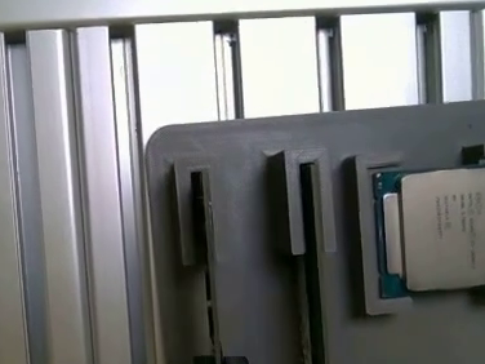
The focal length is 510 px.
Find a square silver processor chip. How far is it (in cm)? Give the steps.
Location: (452, 207)
Edges: (450, 169), (457, 287)
Span in the image = √((457 − 450)² + (287 − 169)²) = 118 px
Actual span ≈ 4.2 cm
Distance = focal length × actual span ÷ span in the image = 510 × 4.2 ÷ 118 = 18.2 cm
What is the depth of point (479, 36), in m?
0.200
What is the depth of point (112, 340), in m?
0.196
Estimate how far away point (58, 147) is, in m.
0.193
